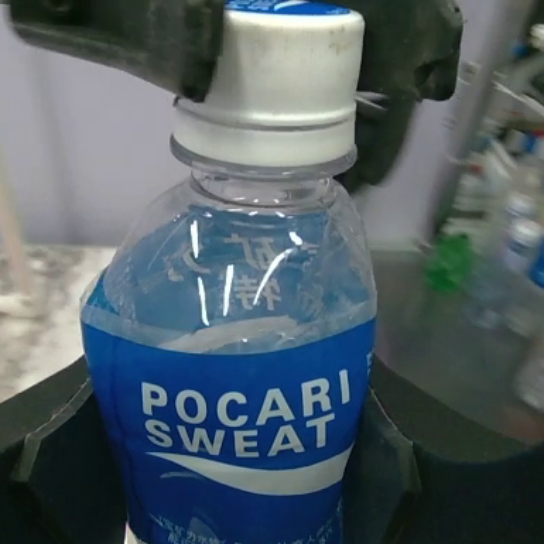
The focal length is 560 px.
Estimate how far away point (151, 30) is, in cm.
8.7
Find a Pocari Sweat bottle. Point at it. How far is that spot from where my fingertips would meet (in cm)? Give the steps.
Where the fingertips would meet: pixel (236, 334), depth ≈ 14.9 cm
Pocari Sweat bottle: pixel (229, 385), depth ≈ 8.6 cm
Ahead = object depth − fingertip depth = 8.6 − 14.9 = -6.3 cm
Right of the fingertips ≈ 0.2 cm
Down from the fingertips ≈ 0.0 cm
Distance = √(ahead² + right² + down²) = √((-6.3)² + 0.2² + 0.0²) = 6.3 cm
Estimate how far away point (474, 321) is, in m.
0.852
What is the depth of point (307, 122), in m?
0.085
